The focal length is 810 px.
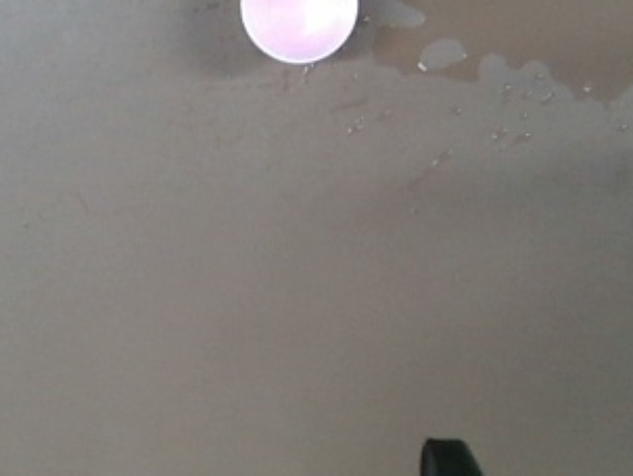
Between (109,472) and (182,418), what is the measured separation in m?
0.083

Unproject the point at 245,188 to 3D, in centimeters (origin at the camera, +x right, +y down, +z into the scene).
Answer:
(-5.7, -3.9, 64.3)

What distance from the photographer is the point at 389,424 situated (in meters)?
0.713

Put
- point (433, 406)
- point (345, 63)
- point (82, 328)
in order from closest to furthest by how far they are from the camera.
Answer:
point (345, 63) → point (82, 328) → point (433, 406)

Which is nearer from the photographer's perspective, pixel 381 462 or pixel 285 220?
pixel 285 220

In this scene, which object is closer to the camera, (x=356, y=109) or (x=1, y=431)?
(x=356, y=109)

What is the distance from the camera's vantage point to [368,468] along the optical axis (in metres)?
0.724

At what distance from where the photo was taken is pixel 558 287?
691 mm

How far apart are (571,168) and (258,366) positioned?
301 mm

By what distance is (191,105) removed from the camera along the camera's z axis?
2.035 ft

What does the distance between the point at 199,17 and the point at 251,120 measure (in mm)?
88

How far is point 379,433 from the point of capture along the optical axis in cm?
71.5

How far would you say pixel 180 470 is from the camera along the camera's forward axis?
0.709 m

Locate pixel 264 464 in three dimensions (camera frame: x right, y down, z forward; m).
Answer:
(-0.047, 0.195, 0.714)

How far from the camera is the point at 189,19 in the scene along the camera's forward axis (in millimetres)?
601

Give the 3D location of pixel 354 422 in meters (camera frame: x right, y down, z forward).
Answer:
(0.030, 0.157, 0.710)

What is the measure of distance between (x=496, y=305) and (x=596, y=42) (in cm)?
22.4

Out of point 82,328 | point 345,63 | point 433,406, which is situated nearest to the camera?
point 345,63

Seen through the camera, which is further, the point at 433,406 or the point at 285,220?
the point at 433,406

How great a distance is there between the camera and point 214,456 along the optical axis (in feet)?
2.323

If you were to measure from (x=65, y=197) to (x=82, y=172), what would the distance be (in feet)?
0.082

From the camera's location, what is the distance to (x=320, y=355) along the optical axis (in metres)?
0.690

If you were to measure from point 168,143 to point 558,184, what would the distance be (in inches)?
12.31
